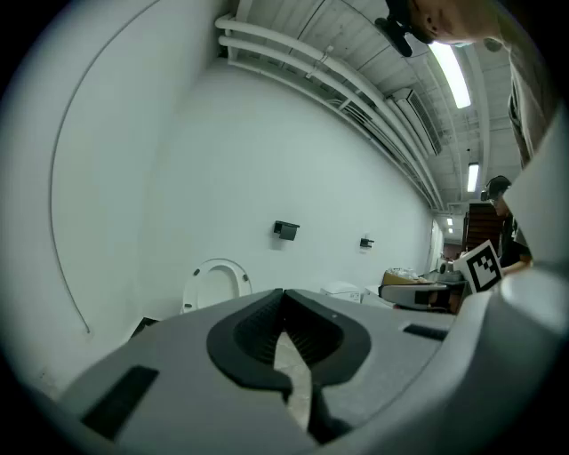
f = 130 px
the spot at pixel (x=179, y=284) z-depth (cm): 84.3
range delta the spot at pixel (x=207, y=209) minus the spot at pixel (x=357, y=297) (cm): -17.1
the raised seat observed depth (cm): 68.3
